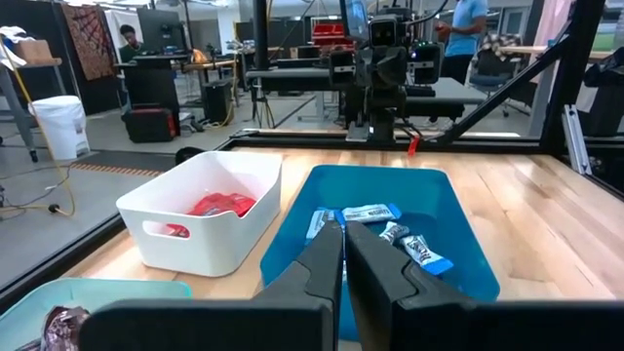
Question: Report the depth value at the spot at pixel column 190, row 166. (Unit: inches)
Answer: 18.4 in.

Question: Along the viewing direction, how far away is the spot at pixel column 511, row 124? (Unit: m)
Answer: The camera is 3.872 m from the spot at pixel column 511, row 124.

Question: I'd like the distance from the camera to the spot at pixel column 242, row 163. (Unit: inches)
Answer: That's 19.5 in.

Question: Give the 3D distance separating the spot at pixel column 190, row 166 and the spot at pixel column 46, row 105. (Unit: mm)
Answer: I'd say 3882 mm.

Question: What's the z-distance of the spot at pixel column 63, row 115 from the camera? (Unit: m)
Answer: Around 3.340 m.

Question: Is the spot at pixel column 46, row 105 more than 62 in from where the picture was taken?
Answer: yes

